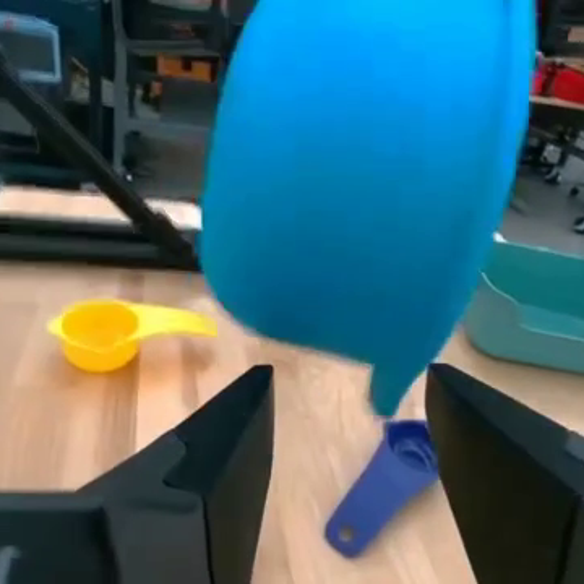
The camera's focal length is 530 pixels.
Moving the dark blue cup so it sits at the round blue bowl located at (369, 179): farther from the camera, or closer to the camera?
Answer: Closer
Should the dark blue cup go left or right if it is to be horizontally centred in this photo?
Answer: Left
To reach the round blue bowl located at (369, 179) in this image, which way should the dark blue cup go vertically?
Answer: Up
